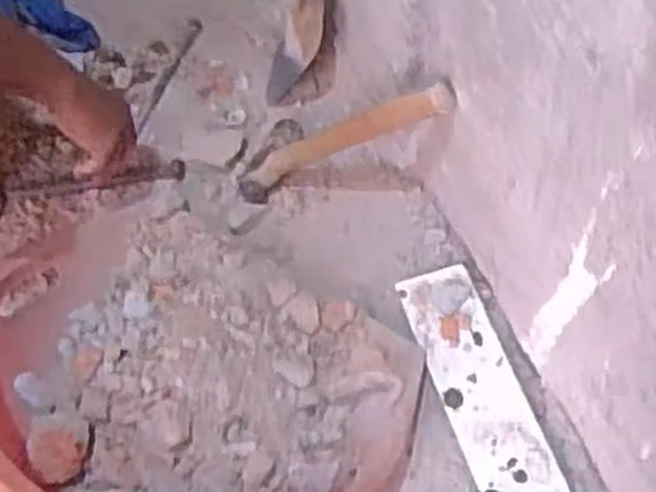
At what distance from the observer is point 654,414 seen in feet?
2.594

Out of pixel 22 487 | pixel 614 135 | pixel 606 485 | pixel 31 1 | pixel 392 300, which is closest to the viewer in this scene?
pixel 614 135

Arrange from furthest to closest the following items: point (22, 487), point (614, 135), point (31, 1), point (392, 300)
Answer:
point (31, 1), point (392, 300), point (22, 487), point (614, 135)

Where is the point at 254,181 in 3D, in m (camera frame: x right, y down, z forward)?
(-0.088, -0.077, 1.135)

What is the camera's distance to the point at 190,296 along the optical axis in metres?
0.997

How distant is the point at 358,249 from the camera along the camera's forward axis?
1116 millimetres

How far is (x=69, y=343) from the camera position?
987mm

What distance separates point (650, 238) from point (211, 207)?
1.884 ft

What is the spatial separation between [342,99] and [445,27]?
322mm

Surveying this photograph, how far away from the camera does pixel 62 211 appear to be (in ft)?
3.680

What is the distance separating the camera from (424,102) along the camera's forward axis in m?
0.939

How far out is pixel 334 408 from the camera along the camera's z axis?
95.2 cm

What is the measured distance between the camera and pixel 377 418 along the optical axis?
0.937 m

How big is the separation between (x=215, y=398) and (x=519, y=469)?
1.029 feet

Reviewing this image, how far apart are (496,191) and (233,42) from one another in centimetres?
48.7

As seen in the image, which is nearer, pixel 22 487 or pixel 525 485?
pixel 22 487

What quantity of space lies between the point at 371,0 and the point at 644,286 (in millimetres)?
499

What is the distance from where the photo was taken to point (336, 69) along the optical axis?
1214mm

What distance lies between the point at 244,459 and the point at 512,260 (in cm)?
33.0

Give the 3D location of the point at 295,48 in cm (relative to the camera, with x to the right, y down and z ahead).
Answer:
(-4.1, -24.6, 119.5)

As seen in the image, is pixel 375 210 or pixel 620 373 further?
pixel 375 210

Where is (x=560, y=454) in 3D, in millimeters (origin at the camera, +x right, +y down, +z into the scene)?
(237, 213, 975)

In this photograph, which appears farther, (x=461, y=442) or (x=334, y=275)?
(x=334, y=275)
